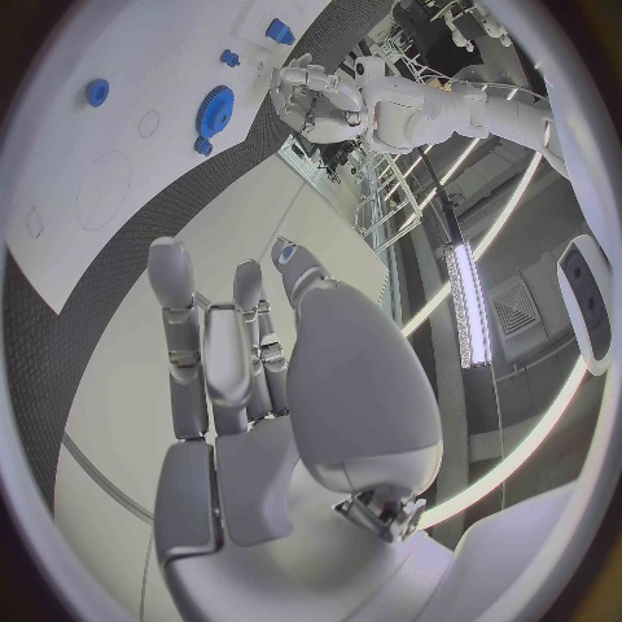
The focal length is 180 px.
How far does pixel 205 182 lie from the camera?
0.27 metres

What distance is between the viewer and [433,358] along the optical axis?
5.254ft

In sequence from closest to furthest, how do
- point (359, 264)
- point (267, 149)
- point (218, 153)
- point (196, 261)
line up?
point (218, 153) < point (267, 149) < point (196, 261) < point (359, 264)

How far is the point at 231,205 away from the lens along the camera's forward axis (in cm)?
87.0

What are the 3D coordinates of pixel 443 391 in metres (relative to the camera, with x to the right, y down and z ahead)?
(1.454, 0.692, 1.414)

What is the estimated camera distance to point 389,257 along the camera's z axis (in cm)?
225.0

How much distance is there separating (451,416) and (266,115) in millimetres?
2220

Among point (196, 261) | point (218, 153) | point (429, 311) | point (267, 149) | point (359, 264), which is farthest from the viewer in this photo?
point (429, 311)

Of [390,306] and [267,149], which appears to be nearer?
[267,149]

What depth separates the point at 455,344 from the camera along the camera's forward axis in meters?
1.43

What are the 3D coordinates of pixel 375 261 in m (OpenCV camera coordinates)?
(0.518, -0.290, 1.216)

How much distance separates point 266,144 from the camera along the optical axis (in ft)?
1.44

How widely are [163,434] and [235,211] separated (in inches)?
39.15

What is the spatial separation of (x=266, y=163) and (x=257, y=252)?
0.46 m

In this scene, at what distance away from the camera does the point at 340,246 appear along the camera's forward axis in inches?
43.85

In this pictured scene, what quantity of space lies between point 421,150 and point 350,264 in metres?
0.74

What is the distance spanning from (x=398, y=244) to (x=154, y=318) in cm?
284.1

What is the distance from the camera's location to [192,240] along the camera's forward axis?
2.608 feet

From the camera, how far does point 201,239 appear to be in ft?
2.68

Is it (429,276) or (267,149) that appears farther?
(429,276)

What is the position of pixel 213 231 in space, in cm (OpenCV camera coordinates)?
(-50.6, -34.5, 84.3)

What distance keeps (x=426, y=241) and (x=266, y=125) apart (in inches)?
95.87
